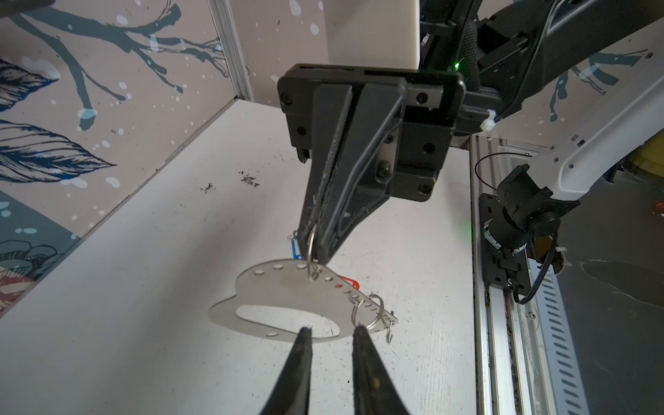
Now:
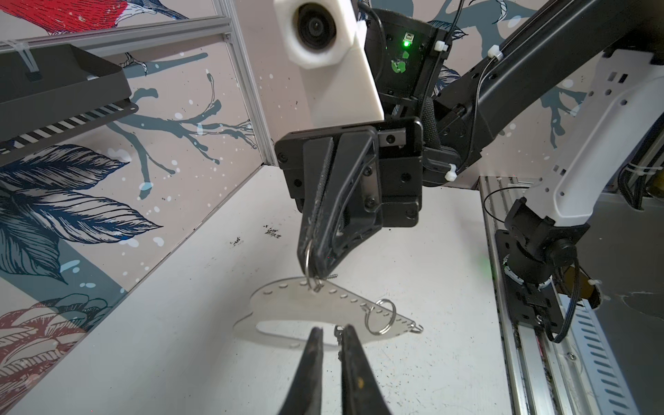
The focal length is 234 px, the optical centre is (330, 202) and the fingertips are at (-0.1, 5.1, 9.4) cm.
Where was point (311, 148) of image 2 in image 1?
[323, 97]
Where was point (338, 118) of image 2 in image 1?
[362, 57]
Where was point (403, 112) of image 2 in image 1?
[434, 43]
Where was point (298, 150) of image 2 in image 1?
[307, 95]
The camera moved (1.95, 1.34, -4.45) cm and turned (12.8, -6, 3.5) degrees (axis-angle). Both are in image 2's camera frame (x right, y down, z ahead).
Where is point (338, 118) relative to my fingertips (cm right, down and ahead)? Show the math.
In image 1: (362, 57)
Lens distortion: small
Corrected for the turn = (362, 57) rotated by (-12.8, 6, -3.5) degrees = (376, 118)
Disparity in x = 376 − 338 = 38 px
Pixels from centre = 376 − 330 = 46 px
Depth = (focal length × move right − pixels from centre × move ahead) / disparity = (234 × 1.95 − 46 × (-4.45)) / 38 = (456.3 − (-204.7)) / 38 = 661 / 38 = 17.4 cm
Right of the camera ≈ 0.6 cm
Down from the camera ≈ -5.8 cm
From the fingertips = (right, down, depth) − fingertips = (0.6, -5.8, 17.4) − (-0.1, 5.1, 9.4) = (0.7, -10.9, 8.0) cm
If I closed now, would that point be between the fingertips? no
